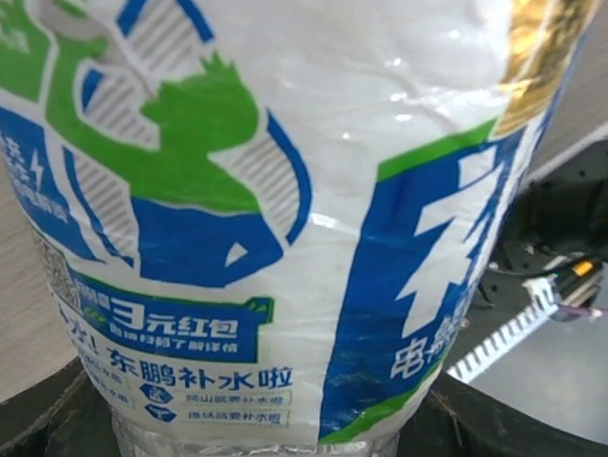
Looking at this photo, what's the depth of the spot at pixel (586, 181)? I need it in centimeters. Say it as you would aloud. Forty-nine centimetres
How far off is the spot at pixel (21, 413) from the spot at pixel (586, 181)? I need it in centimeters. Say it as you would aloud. Forty-nine centimetres
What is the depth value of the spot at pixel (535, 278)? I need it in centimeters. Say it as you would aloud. Fifty-two centimetres
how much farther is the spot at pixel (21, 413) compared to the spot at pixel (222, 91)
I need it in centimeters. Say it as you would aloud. Three centimetres
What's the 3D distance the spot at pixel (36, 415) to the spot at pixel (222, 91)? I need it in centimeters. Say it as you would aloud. Six centimetres
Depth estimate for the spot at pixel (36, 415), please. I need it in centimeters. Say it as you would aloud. Eight centimetres
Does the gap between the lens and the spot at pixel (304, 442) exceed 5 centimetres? Yes
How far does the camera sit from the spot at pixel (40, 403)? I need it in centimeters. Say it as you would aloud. Nine centimetres
